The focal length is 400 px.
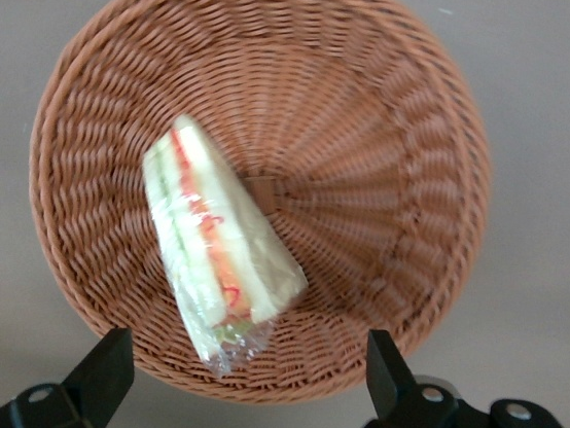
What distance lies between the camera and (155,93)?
279 mm

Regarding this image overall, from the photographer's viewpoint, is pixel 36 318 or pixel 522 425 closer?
pixel 522 425

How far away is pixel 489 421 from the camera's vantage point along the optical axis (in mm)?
100

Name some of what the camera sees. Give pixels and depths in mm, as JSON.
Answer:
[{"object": "sandwich", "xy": [217, 255], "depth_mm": 205}]

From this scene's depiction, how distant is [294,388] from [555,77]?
0.943ft

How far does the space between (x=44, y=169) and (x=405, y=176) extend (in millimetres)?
241

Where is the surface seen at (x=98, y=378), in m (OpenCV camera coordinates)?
(-0.057, 0.050, 0.121)

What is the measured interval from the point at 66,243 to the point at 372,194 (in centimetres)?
21.7

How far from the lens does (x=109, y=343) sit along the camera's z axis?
13.3 cm

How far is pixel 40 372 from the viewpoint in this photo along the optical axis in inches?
13.78

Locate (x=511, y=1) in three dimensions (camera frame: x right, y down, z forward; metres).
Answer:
(0.154, -0.144, 0.268)

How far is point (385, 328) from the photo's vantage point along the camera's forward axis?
28.3 centimetres

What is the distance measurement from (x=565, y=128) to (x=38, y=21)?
38.6 centimetres

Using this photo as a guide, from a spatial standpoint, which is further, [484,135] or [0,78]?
[0,78]

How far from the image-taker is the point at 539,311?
0.322 meters

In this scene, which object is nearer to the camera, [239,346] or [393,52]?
[239,346]

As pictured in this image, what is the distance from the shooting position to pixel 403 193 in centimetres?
28.8

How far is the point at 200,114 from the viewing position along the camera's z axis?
28.3 cm
